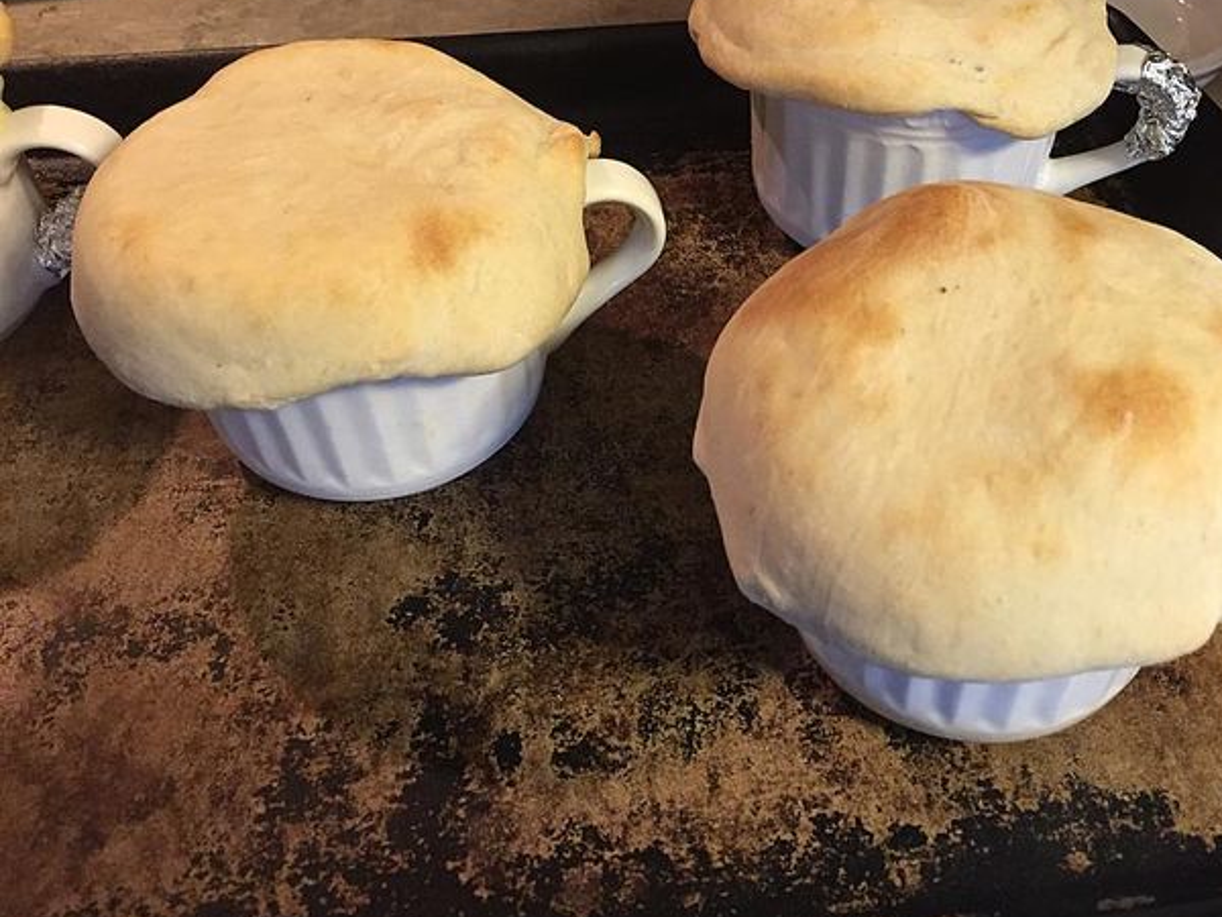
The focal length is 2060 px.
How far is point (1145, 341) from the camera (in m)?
0.483
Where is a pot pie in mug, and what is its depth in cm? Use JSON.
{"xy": [1013, 441], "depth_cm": 47.1}
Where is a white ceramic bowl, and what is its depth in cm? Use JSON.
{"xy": [1021, 695], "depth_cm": 49.9}
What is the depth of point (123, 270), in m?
0.512
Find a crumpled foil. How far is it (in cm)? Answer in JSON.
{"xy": [1161, 106], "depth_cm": 59.9}
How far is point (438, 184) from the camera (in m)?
0.531
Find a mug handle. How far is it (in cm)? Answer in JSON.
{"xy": [628, 251], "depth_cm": 57.7}
